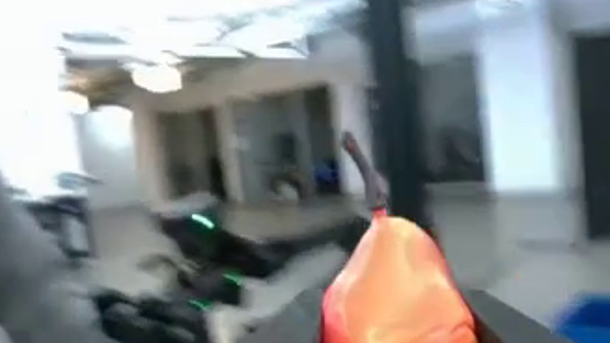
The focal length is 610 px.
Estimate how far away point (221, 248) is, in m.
0.742
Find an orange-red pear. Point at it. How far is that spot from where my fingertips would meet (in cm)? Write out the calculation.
Where the fingertips would meet: pixel (387, 313), depth ~ 10.9 cm
Orange-red pear: pixel (396, 338), depth ~ 8.6 cm
Forward = object depth - fingertip depth = 8.6 - 10.9 = -2.3 cm
Right of the fingertips ~ -0.1 cm
Down from the fingertips ~ 0.0 cm
Straight-line distance = sqrt(forward**2 + right**2 + down**2) = sqrt((-2.3)**2 + (-0.1)**2 + 0.0**2) = 2.3 cm
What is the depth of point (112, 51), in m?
5.294
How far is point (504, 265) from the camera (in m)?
4.113
